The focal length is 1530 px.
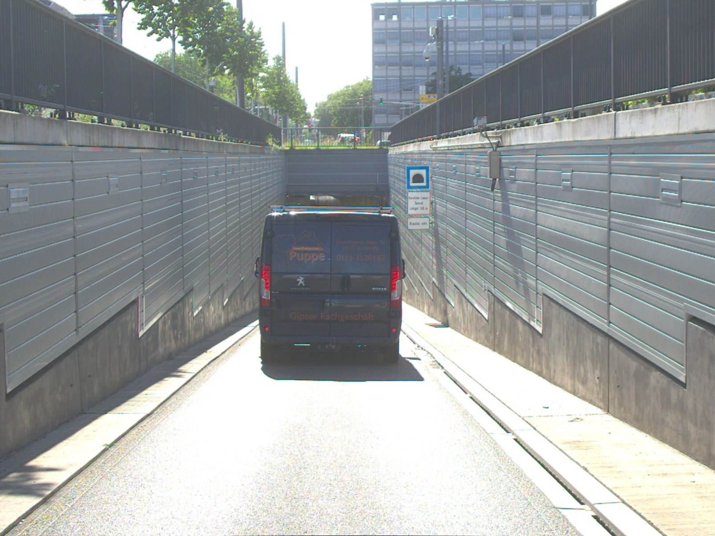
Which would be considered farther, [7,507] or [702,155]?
[702,155]

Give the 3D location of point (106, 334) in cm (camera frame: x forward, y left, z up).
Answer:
(1520, 249, -66)

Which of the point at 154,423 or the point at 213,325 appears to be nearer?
the point at 154,423

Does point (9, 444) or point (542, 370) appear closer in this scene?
point (9, 444)

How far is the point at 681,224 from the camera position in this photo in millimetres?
11423

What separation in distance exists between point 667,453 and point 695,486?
162 centimetres

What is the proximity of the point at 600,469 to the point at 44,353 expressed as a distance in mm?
4335

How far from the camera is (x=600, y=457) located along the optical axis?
37.9ft

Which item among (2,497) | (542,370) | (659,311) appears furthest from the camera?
(542,370)

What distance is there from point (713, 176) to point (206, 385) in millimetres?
9095

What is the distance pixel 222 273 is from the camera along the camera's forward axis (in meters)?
29.0

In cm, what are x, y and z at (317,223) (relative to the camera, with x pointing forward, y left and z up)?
(2095, 55, 61)

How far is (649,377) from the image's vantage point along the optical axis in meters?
12.7

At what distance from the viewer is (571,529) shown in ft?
28.3

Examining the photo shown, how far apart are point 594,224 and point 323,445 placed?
4413 mm

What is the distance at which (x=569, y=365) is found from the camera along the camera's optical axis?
56.1 feet

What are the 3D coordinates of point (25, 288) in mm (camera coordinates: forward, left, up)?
(11153, 2420, -148)

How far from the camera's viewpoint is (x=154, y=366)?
61.3 ft

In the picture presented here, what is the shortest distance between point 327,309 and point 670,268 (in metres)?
9.41

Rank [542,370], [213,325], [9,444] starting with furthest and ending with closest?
[213,325], [542,370], [9,444]

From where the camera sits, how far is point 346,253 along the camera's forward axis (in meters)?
20.9

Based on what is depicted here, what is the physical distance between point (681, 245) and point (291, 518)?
163 inches

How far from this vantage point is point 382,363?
2320 centimetres
